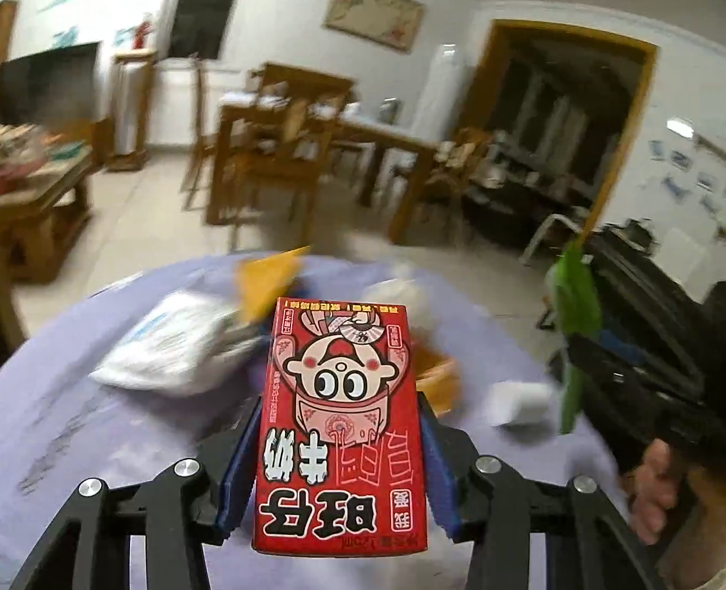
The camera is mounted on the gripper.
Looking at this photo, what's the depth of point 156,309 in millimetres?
240 mm.
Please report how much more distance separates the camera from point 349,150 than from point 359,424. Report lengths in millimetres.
2961 mm.
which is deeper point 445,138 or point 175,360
Point 445,138.
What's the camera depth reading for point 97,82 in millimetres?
1841 mm.
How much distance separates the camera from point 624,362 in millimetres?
142 mm.
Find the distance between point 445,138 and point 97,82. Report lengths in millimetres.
3527 mm.
